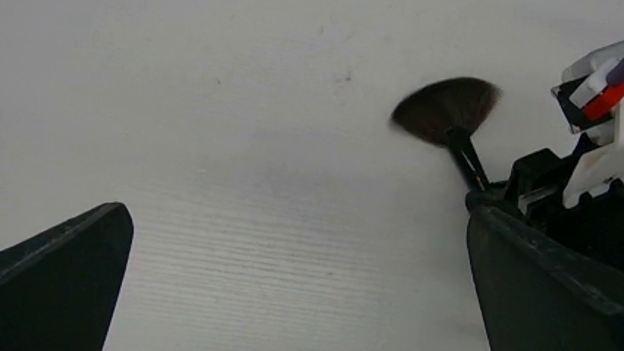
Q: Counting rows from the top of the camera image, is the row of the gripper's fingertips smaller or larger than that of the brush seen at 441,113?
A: larger
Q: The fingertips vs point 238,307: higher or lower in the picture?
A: higher
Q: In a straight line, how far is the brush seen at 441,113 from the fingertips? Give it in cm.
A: 29.0
